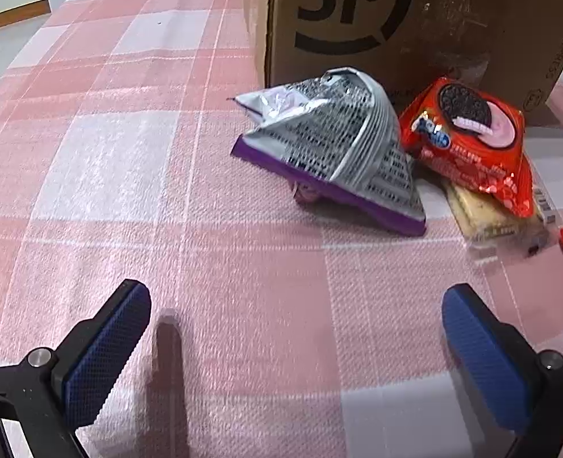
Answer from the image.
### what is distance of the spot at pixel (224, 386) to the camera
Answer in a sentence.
The spot at pixel (224, 386) is at a depth of 137mm.

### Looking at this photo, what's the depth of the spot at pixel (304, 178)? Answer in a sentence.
Relative to the camera, the spot at pixel (304, 178) sits at a depth of 163mm.

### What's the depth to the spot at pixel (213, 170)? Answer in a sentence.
In camera coordinates, the spot at pixel (213, 170) has a depth of 202mm.

